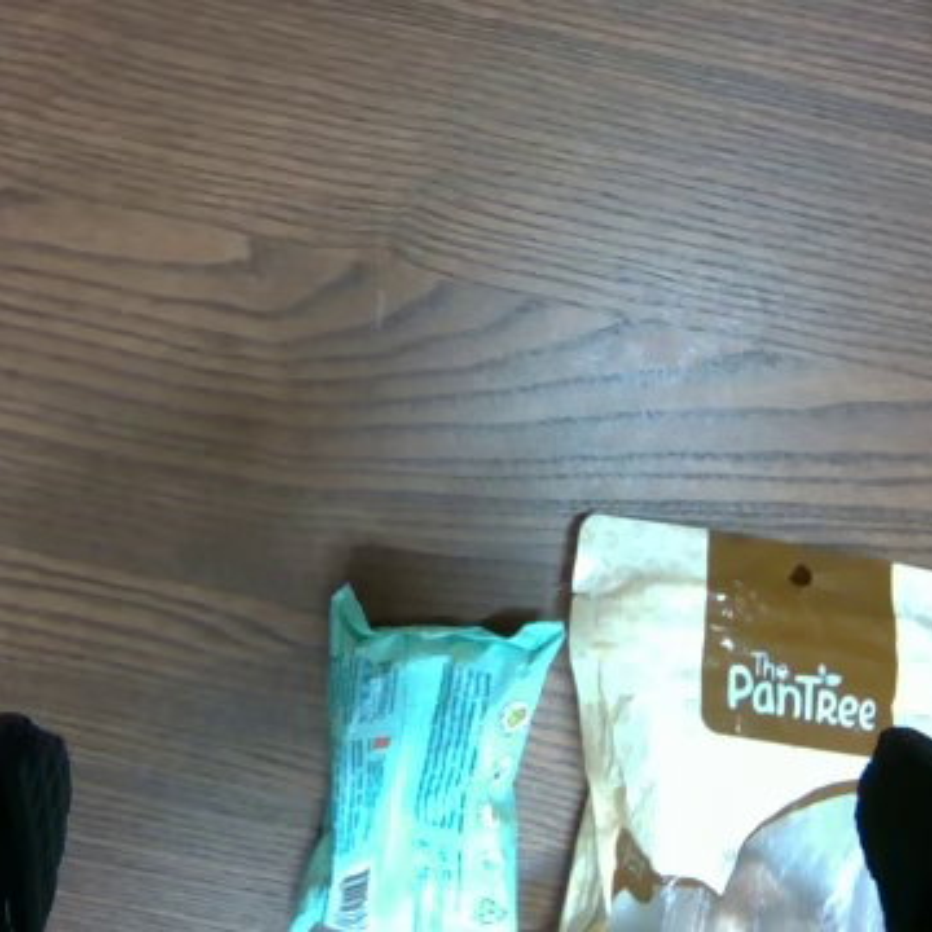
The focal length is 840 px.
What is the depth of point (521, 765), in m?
0.30
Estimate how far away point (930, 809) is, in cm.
8.3
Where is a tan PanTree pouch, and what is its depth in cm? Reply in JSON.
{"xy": [759, 648], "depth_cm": 27.4}
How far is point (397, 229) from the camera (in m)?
0.29
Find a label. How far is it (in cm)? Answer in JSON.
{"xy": [801, 612], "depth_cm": 28.0}
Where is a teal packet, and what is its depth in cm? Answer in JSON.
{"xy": [433, 687], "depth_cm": 26.7}
